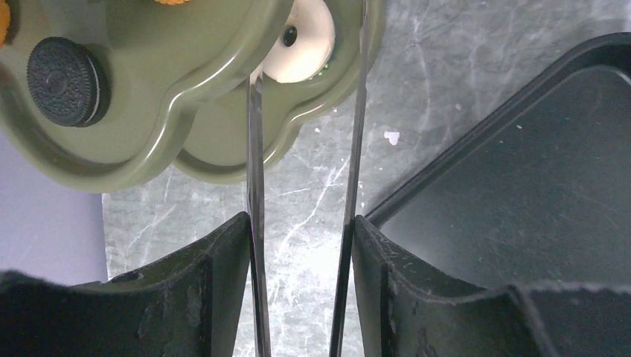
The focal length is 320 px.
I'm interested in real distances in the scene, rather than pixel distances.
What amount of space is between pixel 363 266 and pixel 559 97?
20.5 cm

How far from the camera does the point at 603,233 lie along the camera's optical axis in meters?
0.23

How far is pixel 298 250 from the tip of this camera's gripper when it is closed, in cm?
16.3

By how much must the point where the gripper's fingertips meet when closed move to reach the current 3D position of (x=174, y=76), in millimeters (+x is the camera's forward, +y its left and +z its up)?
(7, 62, 68)

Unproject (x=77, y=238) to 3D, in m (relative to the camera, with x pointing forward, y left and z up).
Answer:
(0.375, 0.280, -0.068)

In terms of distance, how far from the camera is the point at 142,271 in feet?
0.27

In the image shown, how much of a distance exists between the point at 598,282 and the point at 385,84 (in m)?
0.21

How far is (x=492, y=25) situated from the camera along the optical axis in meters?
0.23

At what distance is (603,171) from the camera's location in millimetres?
219

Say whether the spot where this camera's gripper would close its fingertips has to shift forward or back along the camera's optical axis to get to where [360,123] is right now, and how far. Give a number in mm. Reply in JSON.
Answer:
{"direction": "forward", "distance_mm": 115}

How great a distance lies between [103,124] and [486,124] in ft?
0.78

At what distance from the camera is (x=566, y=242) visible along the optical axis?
0.23 meters

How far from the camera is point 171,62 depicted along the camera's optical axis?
0.16 metres

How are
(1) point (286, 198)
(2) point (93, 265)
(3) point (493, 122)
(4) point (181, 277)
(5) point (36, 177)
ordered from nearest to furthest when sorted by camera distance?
(4) point (181, 277) < (3) point (493, 122) < (1) point (286, 198) < (5) point (36, 177) < (2) point (93, 265)

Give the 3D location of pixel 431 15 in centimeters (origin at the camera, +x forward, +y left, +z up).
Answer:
(23.6, -8.6, 12.2)

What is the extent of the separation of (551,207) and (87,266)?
0.48 m

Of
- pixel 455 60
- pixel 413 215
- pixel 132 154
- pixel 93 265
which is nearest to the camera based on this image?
pixel 132 154

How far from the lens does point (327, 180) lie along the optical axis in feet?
0.93

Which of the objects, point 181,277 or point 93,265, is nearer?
point 181,277

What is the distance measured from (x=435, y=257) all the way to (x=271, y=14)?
22.1cm

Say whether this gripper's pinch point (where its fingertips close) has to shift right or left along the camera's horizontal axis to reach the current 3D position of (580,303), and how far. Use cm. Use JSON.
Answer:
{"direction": "right", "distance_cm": 3.4}

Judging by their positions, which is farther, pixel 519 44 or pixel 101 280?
pixel 101 280

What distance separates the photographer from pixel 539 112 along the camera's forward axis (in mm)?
224

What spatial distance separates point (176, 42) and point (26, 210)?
0.978 ft

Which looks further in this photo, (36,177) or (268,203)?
(36,177)

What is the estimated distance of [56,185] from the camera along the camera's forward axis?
34.6cm

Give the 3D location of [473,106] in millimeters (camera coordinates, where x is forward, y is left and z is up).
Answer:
(237, -118, 55)
